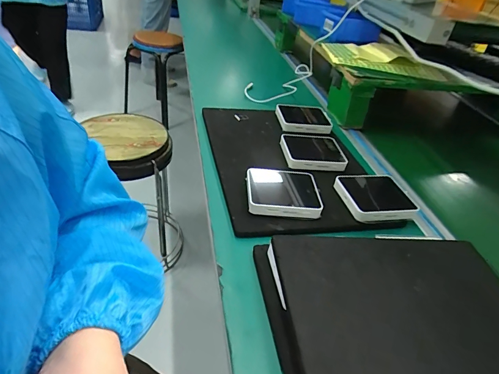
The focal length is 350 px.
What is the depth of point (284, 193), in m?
0.484
